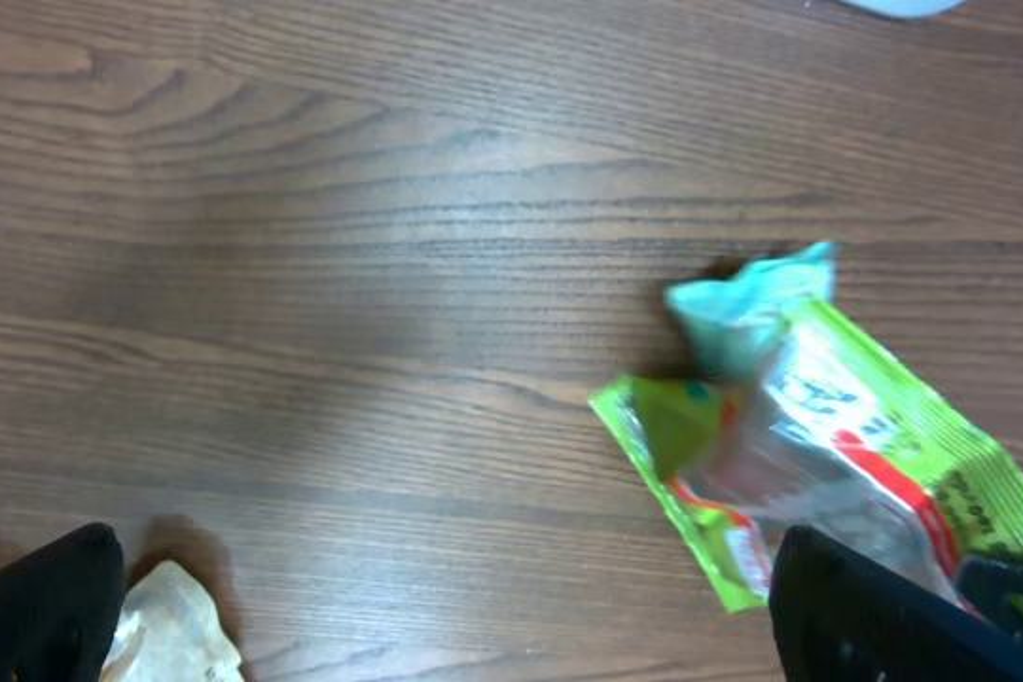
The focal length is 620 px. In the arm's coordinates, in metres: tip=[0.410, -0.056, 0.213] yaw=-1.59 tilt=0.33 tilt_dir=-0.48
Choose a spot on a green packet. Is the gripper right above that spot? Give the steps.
Green packet: pixel (834, 448)
Going straight down, the gripper lands at: (371, 337)
Offset right in the image ≈ 0.169 m
Offset up in the image ≈ -0.026 m
Image right, in the arm's axes = (cos(yaw), sin(yaw)) = (cos(-1.59), sin(-1.59)) = (-0.019, -1.000)
Image up, in the arm's axes = (-sin(yaw), cos(yaw)) = (1.000, -0.019)
Move = offset right * image right + offset up * image up = 0.169 * (-0.019, -1.000) + (-0.026) * (1.000, -0.019) = (-0.029, -0.169) m
Goal = tip + move = (0.410, -0.056) + (-0.029, -0.169) = (0.381, -0.225) m
Distance to move = sqrt((-0.029)^2 + (-0.169)^2) = 0.171 m
Lined up (within 0.02 m)? 0.171 >= 0.02, so no
